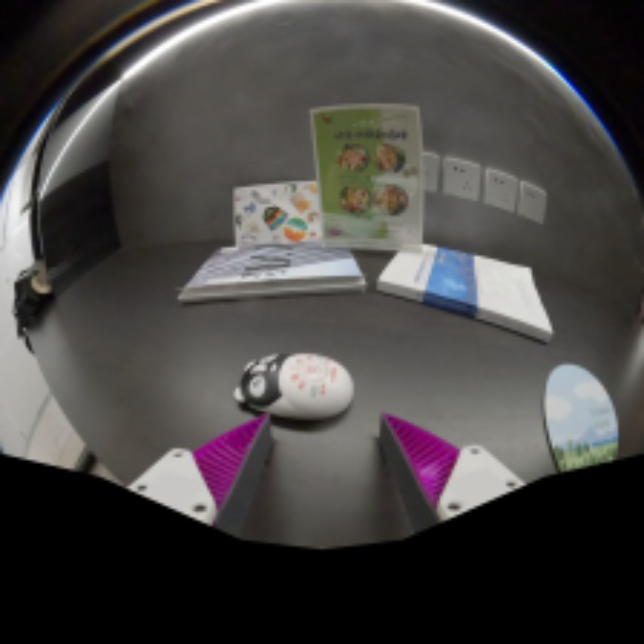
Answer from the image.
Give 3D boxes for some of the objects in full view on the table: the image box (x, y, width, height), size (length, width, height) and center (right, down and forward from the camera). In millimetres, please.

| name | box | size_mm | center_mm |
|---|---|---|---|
| white computer mouse | [233, 354, 121, 66] | [101, 48, 35] | [-25, 59, 210] |

